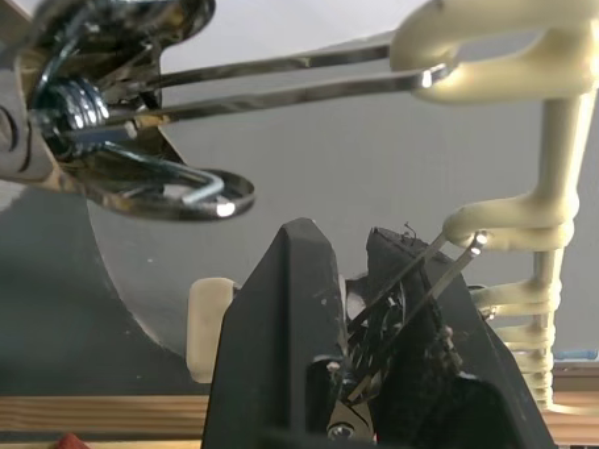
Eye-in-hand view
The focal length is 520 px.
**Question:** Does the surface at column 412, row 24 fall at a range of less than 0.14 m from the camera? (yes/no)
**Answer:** Yes.

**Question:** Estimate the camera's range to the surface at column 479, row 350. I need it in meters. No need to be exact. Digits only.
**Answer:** 0.07

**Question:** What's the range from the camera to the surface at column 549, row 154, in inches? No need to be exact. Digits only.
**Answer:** 4

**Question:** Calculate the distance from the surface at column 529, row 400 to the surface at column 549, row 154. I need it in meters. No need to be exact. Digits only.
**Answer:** 0.05

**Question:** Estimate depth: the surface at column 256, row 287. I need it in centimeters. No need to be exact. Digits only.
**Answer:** 8

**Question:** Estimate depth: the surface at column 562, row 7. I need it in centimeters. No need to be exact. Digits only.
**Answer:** 7

